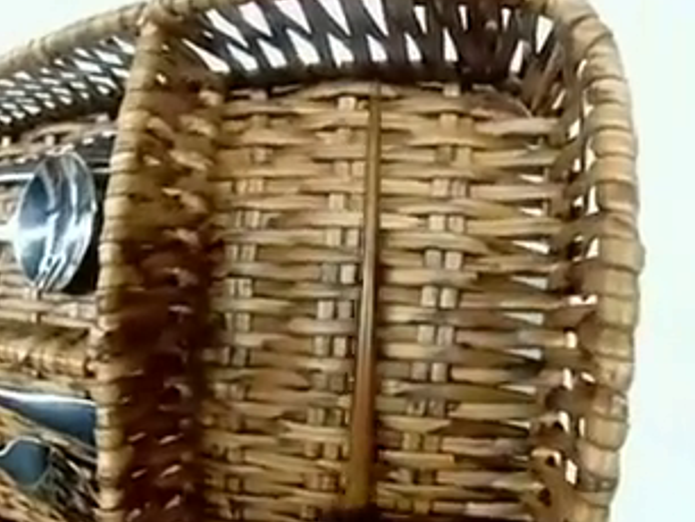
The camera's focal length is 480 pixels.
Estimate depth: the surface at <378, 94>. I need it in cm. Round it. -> Approx. 12 cm.
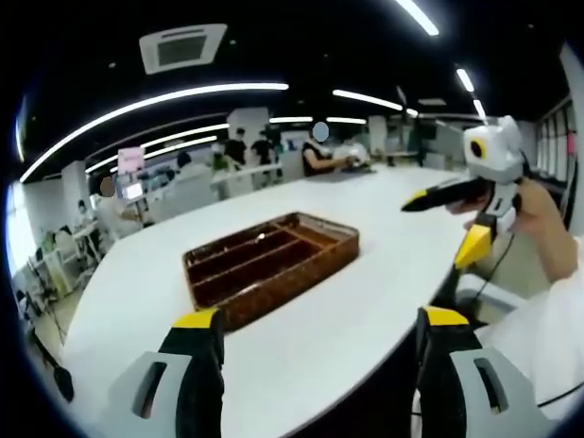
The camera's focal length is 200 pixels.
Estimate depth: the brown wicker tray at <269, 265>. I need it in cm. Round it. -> Approx. 39 cm.
